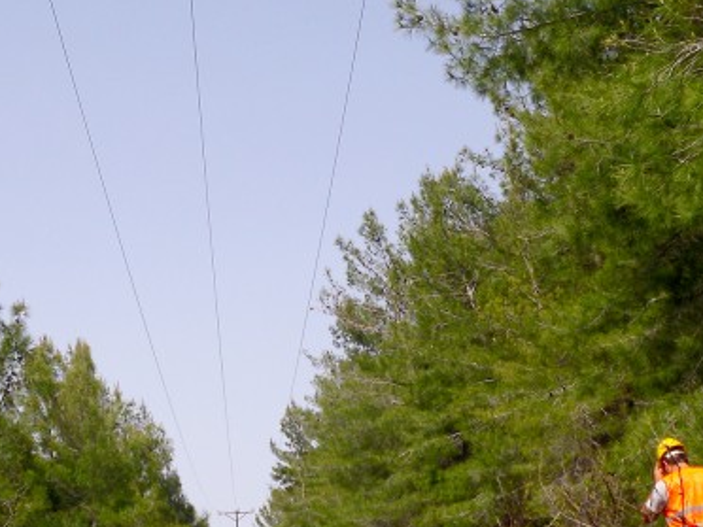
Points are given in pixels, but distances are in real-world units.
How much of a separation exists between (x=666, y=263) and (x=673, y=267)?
0.07 meters

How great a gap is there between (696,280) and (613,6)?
2.57 meters

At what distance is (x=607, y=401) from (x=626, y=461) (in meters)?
1.23

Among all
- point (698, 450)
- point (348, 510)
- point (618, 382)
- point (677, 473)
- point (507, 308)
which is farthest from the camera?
point (348, 510)

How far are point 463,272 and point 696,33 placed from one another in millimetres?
9316

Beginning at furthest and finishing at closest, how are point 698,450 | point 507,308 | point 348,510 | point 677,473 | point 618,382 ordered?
point 348,510 → point 507,308 → point 618,382 → point 698,450 → point 677,473

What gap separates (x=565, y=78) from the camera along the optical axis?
366 inches

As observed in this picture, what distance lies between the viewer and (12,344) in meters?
15.8

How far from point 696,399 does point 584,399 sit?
218 centimetres

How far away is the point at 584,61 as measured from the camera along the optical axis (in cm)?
921

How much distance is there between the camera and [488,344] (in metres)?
15.8

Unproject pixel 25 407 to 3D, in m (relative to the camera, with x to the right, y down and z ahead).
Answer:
(-5.28, 2.34, 16.63)

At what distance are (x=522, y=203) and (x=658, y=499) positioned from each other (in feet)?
29.9

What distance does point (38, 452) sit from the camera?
648 inches

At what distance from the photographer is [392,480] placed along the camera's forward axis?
18308 mm

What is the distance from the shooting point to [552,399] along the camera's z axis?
10.8 metres

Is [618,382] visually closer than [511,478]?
Yes

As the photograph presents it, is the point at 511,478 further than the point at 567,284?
Yes

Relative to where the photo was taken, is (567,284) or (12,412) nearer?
(567,284)

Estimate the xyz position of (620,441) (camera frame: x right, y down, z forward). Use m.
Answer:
(2.60, 1.72, 9.55)

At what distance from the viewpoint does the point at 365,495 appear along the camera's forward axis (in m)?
20.0

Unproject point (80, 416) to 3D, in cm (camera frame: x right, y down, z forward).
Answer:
(-579, 328, 2185)

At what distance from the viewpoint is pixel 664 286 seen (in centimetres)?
888
